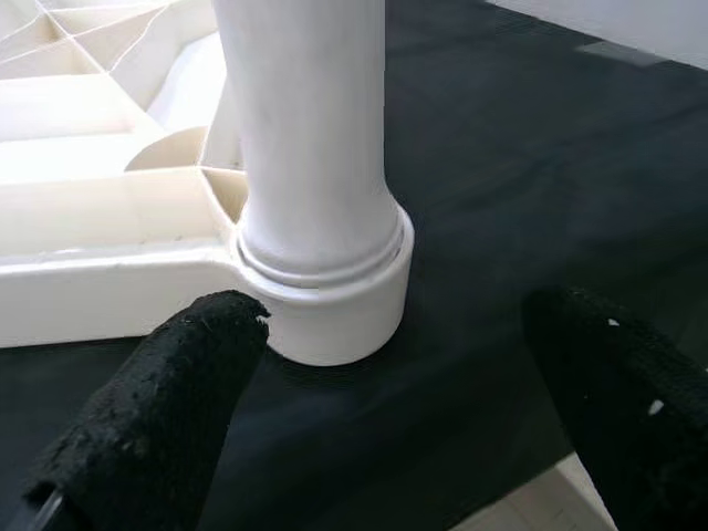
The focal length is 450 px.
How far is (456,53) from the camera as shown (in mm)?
387

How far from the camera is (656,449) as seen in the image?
61mm

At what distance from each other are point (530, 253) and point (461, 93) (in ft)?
0.571

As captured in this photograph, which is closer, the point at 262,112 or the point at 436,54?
the point at 262,112

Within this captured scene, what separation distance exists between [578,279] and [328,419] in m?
0.115

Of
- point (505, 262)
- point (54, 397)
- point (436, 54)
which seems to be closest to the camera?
point (54, 397)

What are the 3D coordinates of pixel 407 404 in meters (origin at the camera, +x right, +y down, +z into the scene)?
(0.016, 0.045, 0.151)

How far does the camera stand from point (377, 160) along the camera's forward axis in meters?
0.129

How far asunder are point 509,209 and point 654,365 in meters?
0.159

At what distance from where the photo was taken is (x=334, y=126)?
11.1 cm

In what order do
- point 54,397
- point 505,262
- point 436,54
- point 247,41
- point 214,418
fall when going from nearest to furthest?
point 214,418 → point 247,41 → point 54,397 → point 505,262 → point 436,54

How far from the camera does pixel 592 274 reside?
0.613 ft

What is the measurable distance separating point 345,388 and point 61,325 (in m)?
0.106

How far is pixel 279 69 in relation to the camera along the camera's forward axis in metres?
0.101

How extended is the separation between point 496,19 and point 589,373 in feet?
1.620

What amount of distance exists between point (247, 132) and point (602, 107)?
0.890 feet

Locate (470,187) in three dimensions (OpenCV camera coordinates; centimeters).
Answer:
(5.6, -4.1, 23.1)

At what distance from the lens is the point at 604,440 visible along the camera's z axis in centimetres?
7.1

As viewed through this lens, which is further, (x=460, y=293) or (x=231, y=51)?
(x=460, y=293)

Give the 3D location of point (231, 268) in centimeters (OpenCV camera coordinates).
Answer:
(-4.2, 0.0, 15.1)

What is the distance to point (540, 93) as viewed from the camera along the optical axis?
31.8cm

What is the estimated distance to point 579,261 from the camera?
0.191 m
